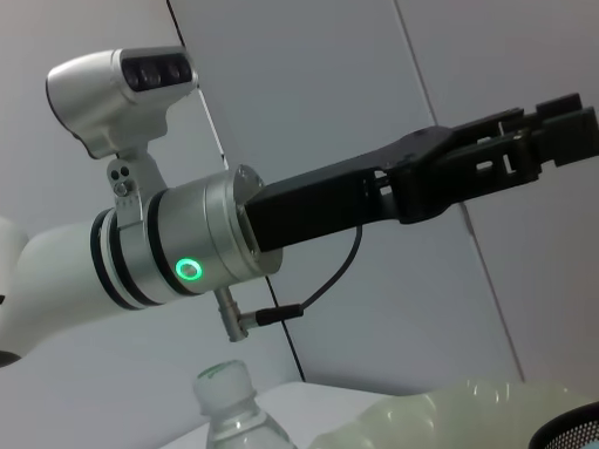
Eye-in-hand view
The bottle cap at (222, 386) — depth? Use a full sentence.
The bottle cap at (222, 386) sits 38.1 centimeters from the camera.

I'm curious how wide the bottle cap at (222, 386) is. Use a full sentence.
From the image, the width of the bottle cap at (222, 386) is estimated at 3.1 centimeters.

